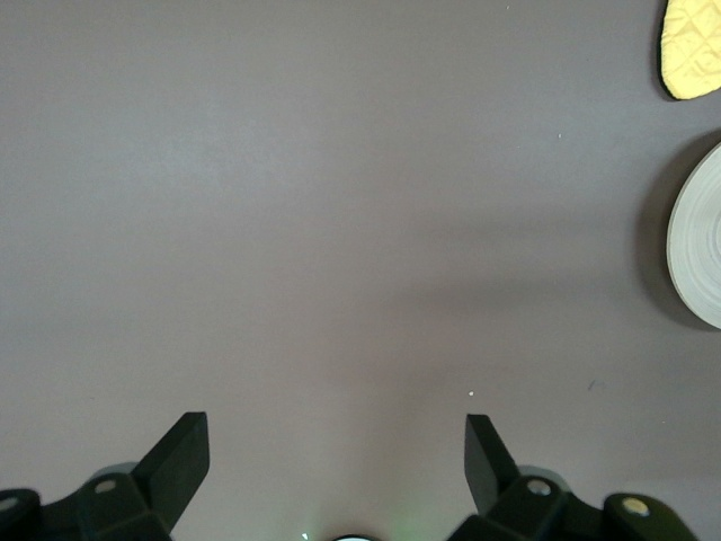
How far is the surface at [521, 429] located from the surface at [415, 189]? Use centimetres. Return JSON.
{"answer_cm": 41.0}
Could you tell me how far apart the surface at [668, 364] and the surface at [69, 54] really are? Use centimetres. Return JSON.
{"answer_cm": 95.9}
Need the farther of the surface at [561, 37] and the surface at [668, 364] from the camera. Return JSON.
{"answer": "surface at [668, 364]"}
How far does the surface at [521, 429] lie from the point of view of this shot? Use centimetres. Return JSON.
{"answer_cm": 68.4}
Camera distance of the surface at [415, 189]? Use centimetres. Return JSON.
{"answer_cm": 60.5}
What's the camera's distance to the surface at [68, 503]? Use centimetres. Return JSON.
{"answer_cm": 10.5}
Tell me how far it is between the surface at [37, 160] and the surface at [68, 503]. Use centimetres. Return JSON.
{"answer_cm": 64.3}
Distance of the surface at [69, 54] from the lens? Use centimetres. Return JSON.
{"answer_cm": 56.2}
